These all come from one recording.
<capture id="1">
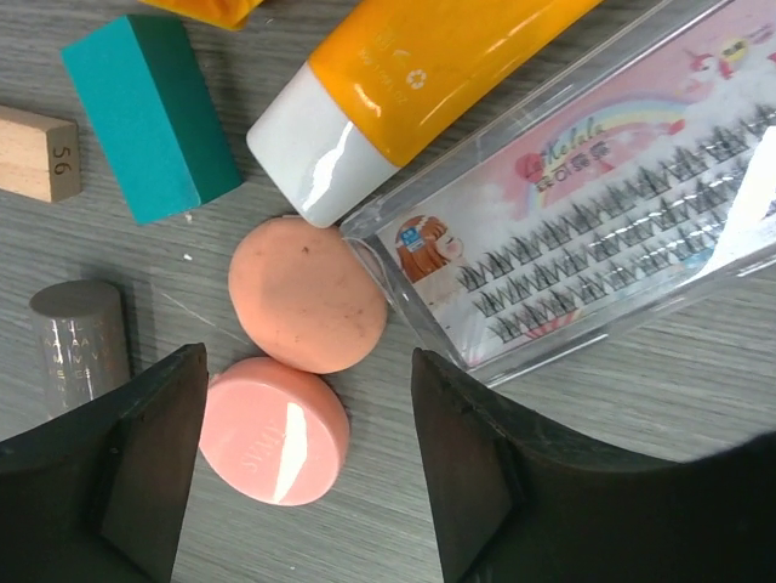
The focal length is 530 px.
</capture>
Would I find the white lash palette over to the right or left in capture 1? right
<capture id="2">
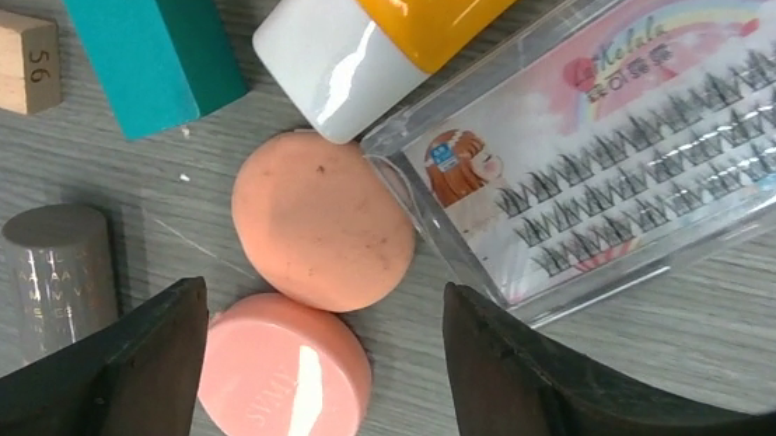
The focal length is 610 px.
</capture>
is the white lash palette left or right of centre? right
